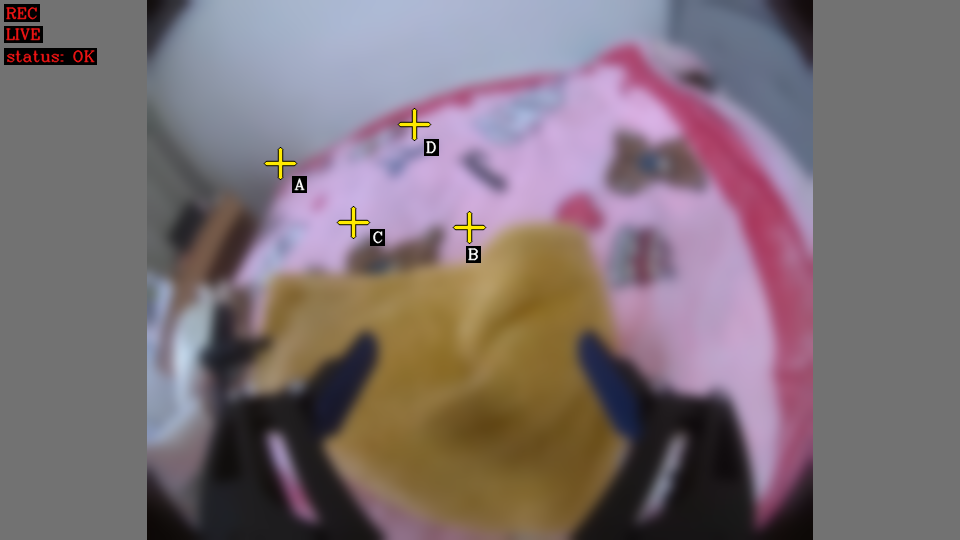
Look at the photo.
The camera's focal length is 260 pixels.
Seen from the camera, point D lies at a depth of twenty-nine inches.
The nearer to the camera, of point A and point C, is point C.
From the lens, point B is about sixteen inches away.
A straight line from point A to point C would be fifty inches long.
